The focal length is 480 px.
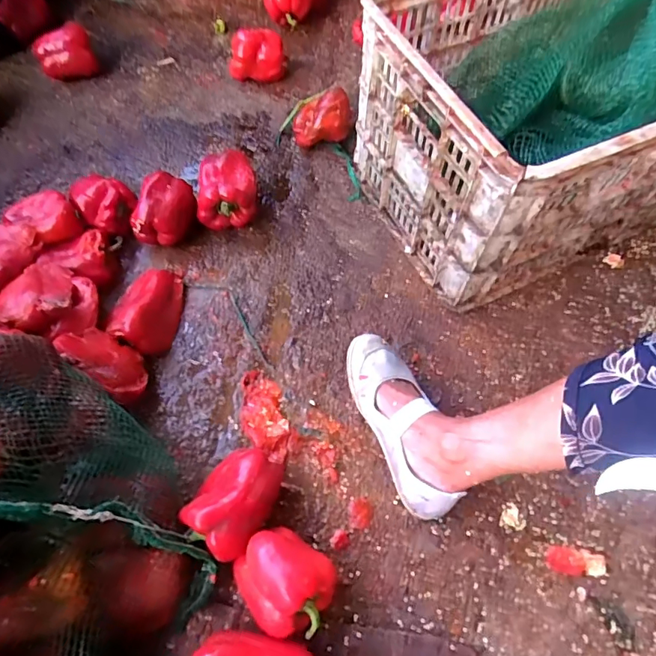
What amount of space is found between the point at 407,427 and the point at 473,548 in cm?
16.5

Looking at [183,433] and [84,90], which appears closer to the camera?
[183,433]

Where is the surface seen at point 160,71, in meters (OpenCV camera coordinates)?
(-0.321, -0.492, 0.927)

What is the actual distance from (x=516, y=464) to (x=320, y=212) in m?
0.50

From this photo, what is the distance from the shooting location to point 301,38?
3.183ft

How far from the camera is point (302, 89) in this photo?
91.7 centimetres

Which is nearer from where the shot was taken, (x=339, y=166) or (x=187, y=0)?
(x=339, y=166)

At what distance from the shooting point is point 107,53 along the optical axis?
0.95 metres

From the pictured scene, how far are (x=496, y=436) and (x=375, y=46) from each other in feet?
1.55

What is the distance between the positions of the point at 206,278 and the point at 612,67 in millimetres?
649

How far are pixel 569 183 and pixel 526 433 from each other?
0.27m

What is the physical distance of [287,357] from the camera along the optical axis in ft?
2.25

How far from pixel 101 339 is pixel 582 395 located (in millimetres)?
563

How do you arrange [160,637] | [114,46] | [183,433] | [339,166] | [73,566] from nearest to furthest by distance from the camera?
[73,566] → [160,637] → [183,433] → [339,166] → [114,46]

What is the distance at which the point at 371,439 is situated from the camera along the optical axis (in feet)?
2.07

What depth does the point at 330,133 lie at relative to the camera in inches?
32.20

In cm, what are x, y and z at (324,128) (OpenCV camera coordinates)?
(-0.6, -32.9, 79.7)

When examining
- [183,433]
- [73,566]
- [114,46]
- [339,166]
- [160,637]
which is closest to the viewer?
[73,566]

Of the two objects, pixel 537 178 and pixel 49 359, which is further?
pixel 49 359

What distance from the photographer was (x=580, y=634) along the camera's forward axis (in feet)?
1.75

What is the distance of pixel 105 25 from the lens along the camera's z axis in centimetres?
97.8

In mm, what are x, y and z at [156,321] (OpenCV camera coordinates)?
(-235, -9, 664)

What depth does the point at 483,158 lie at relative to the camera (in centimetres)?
49.4
